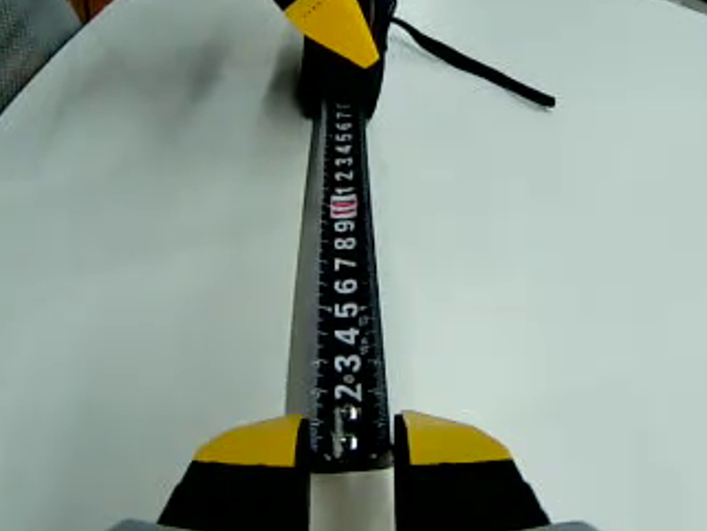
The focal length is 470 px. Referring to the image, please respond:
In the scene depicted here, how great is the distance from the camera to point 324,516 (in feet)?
0.45

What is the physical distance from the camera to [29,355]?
0.15 metres

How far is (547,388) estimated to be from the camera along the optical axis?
167 millimetres

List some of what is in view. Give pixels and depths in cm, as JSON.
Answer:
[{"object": "blade", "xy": [342, 247], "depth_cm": 16.5}]

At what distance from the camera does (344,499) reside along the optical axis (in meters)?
0.14

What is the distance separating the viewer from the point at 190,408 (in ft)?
0.51

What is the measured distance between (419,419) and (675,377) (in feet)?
0.47

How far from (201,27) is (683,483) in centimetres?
41.9

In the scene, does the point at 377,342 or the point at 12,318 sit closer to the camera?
the point at 377,342

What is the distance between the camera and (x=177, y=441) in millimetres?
146

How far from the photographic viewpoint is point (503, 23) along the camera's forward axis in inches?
14.23

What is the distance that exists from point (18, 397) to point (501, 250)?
21.7 centimetres

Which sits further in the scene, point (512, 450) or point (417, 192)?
point (417, 192)

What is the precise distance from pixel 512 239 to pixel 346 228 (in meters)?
0.09

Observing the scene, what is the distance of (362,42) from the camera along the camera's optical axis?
211 mm

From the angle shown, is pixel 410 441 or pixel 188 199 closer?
pixel 410 441

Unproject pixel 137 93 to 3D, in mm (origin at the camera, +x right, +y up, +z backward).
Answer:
(-141, 106, -262)

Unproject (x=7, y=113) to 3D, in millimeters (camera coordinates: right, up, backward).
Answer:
(-243, 95, -245)
